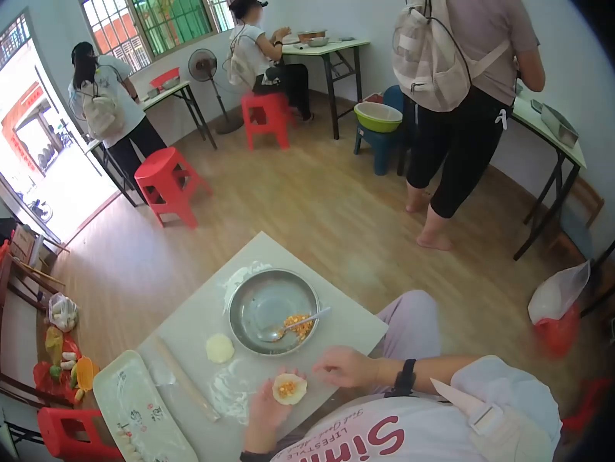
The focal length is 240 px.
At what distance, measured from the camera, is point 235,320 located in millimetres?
498

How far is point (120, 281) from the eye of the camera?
111.7cm

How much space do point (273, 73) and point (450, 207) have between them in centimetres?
129.0

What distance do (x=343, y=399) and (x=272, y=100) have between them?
5.850 feet

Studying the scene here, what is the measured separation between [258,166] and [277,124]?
1.108ft

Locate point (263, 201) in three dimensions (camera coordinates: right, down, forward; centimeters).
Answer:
(-27.0, -18.0, 141.5)

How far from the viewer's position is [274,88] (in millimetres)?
1416

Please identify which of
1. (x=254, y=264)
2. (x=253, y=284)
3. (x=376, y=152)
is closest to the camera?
(x=253, y=284)

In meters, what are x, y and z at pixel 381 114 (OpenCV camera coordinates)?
(0.493, -0.741, 1.339)

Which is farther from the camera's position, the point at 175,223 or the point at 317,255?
the point at 175,223

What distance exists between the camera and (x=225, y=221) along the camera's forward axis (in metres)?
1.355

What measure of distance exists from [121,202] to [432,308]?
7.861ft

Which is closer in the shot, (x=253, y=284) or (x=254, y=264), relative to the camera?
(x=253, y=284)

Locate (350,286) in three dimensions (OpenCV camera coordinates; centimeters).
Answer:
(20.7, 25.9, 107.7)

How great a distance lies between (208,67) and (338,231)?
1.700 meters

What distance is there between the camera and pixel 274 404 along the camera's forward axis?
1.230 ft

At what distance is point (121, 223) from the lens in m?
1.479

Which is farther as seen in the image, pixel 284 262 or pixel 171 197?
pixel 171 197

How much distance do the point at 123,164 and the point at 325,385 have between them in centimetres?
162.6

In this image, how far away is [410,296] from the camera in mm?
567

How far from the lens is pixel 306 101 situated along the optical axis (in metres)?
1.732

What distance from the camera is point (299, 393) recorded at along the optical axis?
392mm

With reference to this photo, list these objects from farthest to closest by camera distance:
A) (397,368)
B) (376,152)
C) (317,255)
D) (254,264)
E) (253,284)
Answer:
1. (376,152)
2. (317,255)
3. (254,264)
4. (253,284)
5. (397,368)
